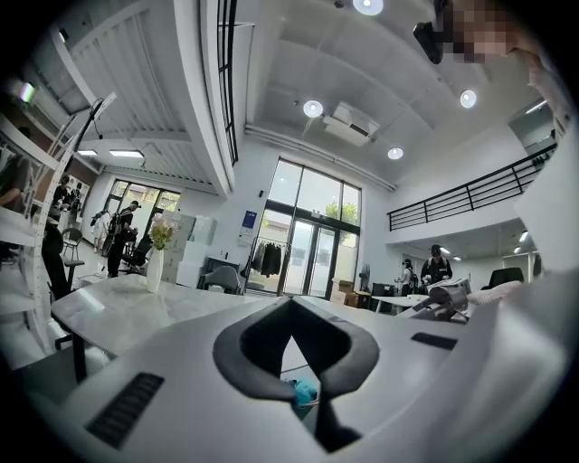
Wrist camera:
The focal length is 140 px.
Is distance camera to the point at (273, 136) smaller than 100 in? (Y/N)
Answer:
N
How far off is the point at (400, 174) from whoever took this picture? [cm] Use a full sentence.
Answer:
The point at (400, 174) appears at a camera distance of 461.0 cm.
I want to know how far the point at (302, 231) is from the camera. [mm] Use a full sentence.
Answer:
The depth of the point at (302, 231) is 4218 mm.
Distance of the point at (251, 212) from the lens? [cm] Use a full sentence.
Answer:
Seen from the camera, the point at (251, 212) lies at a depth of 363.1 cm.
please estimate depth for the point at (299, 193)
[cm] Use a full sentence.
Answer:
From the lens, the point at (299, 193) is about 442.1 cm away.
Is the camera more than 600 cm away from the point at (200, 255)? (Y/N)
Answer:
N
